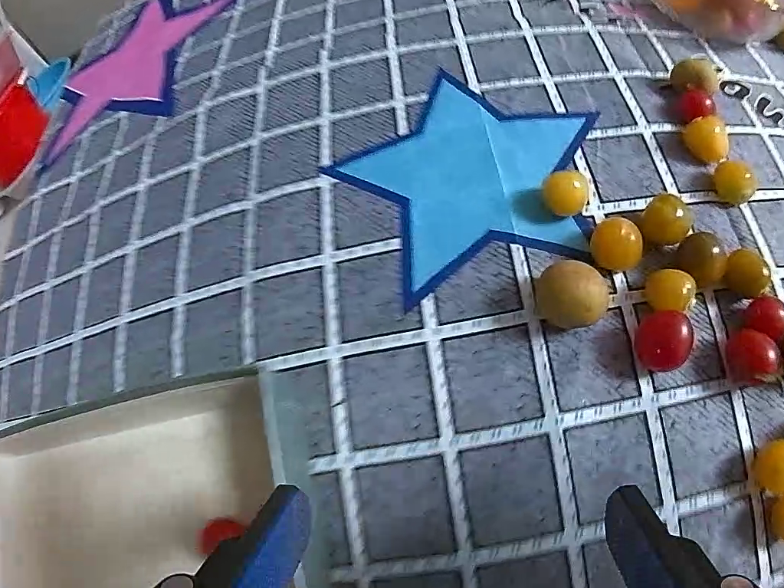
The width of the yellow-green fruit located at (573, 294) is 26 millimeters.
